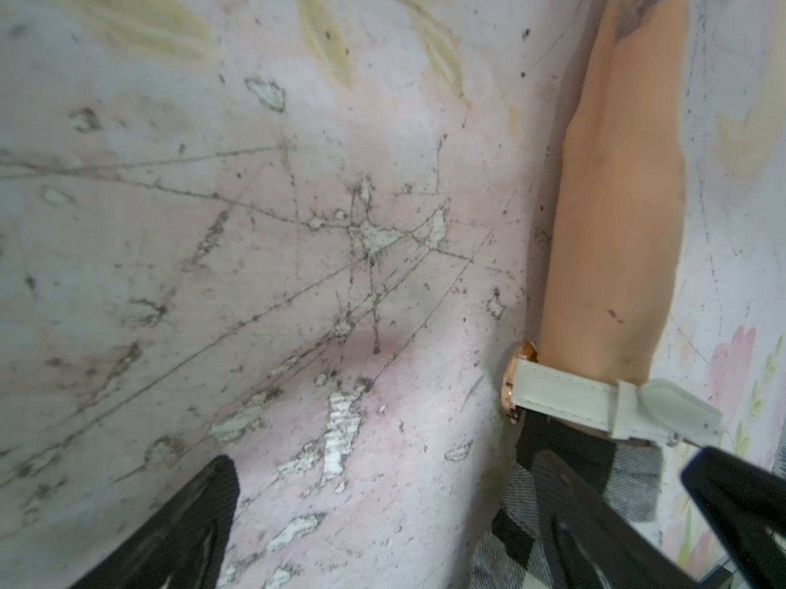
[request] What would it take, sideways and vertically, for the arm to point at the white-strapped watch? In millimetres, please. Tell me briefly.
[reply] Shift it 88 mm right and 5 mm up.
